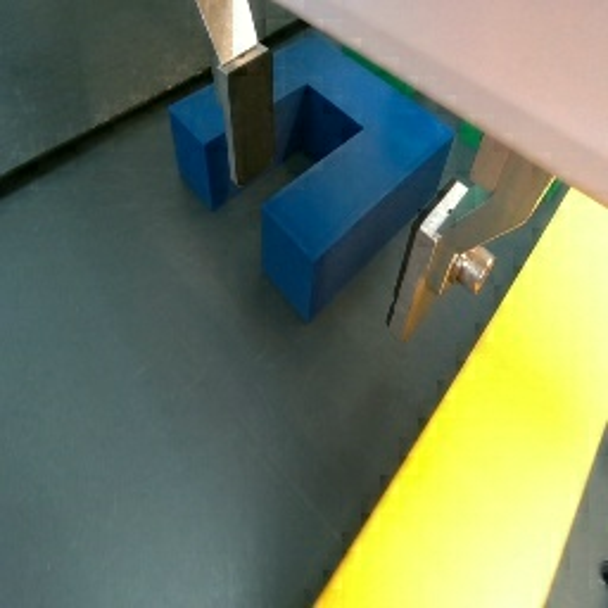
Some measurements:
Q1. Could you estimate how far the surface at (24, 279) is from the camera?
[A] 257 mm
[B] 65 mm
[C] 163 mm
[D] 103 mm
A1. [C] 163 mm

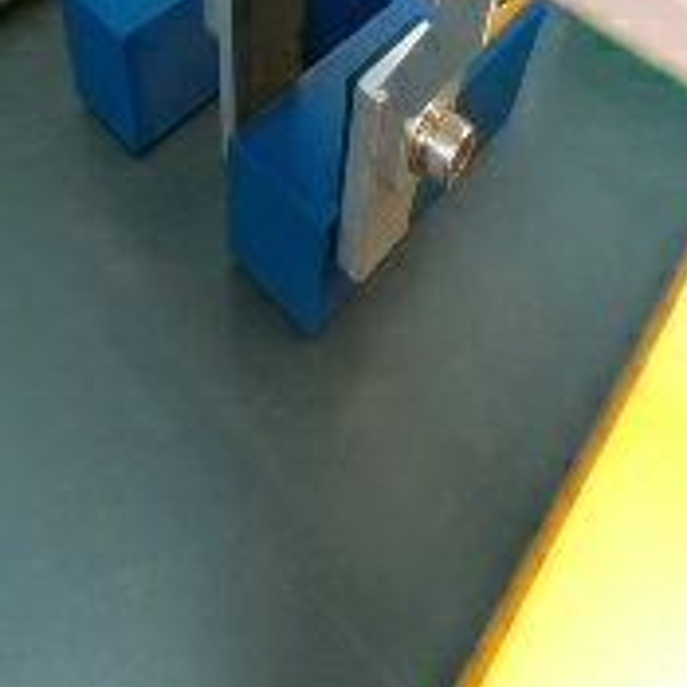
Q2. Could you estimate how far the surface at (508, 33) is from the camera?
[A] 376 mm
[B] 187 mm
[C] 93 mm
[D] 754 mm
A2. [B] 187 mm

